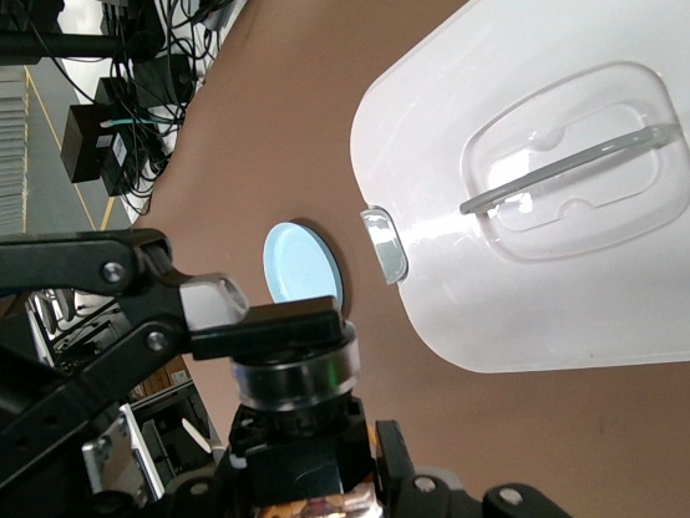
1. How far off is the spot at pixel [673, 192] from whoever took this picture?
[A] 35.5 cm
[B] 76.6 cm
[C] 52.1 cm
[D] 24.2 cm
[D] 24.2 cm
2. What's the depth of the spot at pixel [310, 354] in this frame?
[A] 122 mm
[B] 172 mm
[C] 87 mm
[A] 122 mm
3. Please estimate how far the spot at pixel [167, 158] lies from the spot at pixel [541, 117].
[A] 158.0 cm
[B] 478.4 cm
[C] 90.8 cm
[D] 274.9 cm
[C] 90.8 cm
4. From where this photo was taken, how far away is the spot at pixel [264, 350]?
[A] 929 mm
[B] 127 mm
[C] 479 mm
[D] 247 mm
[B] 127 mm
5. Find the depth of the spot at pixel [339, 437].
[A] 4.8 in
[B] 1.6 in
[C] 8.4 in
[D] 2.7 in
[A] 4.8 in
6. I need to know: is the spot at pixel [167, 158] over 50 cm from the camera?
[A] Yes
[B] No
[A] Yes
